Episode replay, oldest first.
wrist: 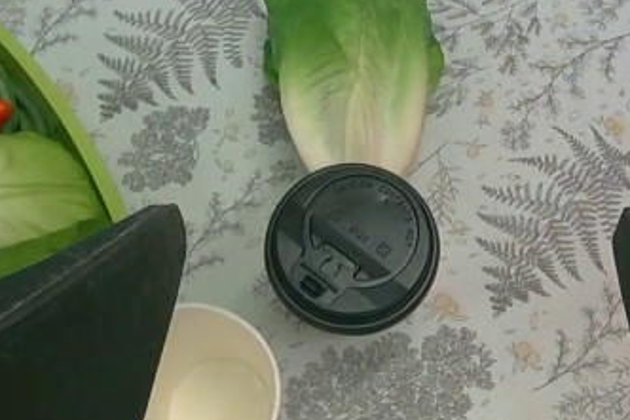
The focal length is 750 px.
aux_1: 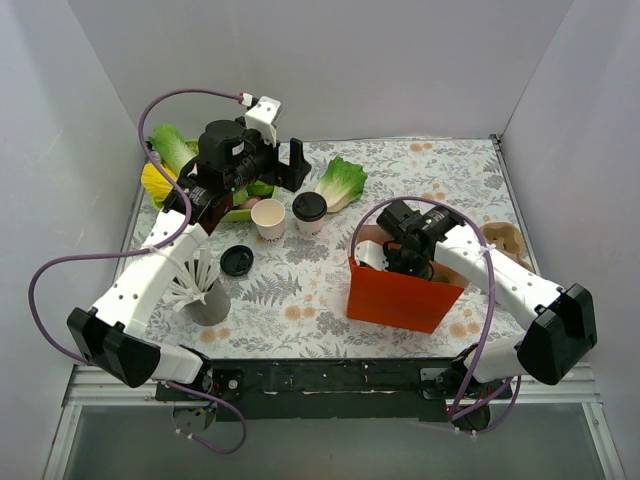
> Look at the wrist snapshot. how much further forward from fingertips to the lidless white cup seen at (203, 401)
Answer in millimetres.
77 mm.
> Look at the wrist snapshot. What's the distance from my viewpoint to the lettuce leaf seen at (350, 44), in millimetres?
449 mm.
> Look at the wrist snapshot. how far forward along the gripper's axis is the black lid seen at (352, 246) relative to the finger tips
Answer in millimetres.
116 mm.
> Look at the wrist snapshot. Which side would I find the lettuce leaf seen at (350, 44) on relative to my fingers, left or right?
Left.
